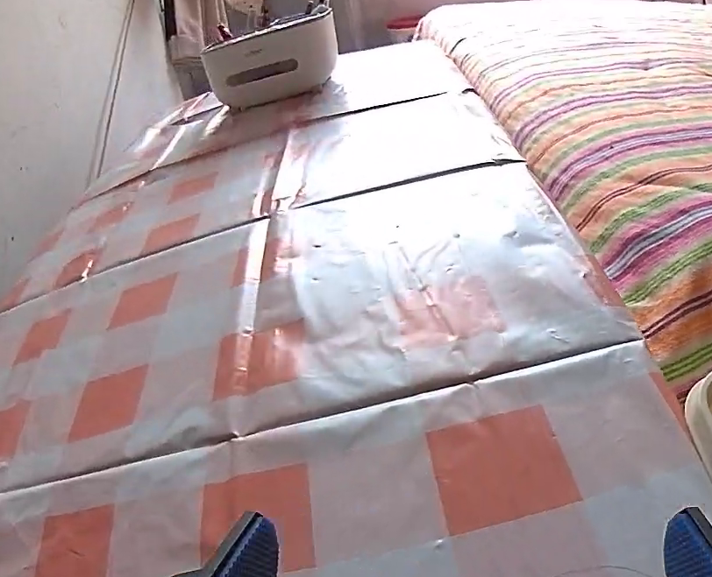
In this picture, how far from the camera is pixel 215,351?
33.3 cm
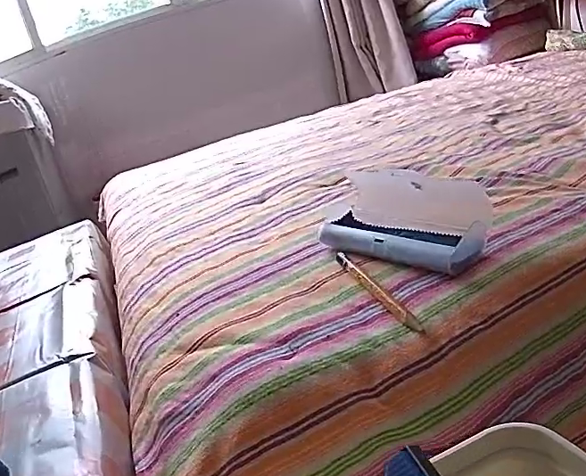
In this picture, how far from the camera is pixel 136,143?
267.8 cm
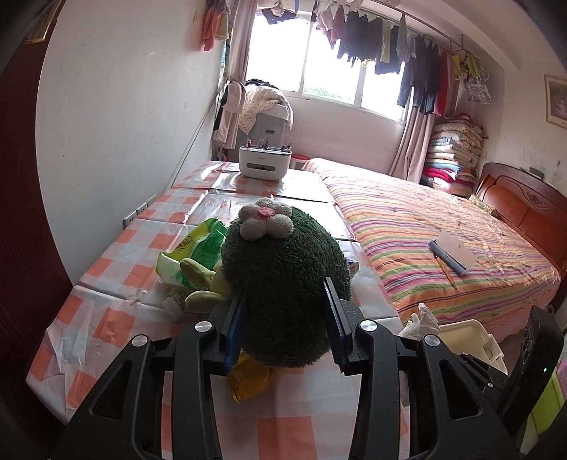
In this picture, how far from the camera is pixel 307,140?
258.3 cm
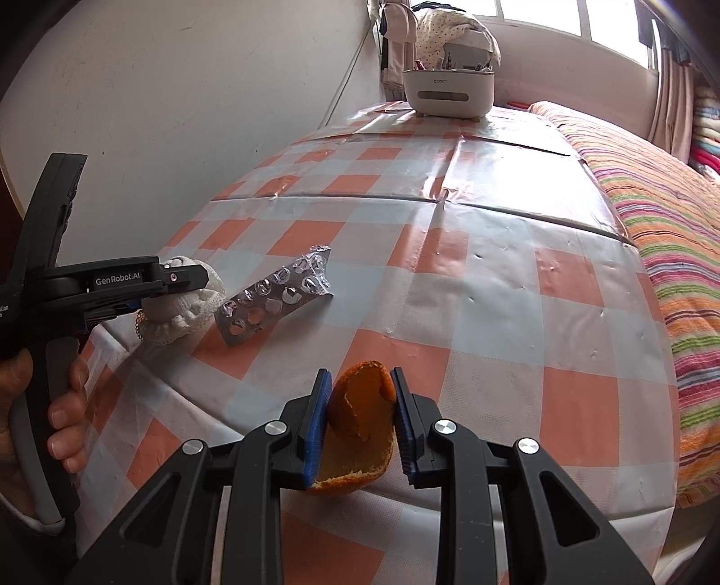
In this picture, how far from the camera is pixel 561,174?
27.1 cm
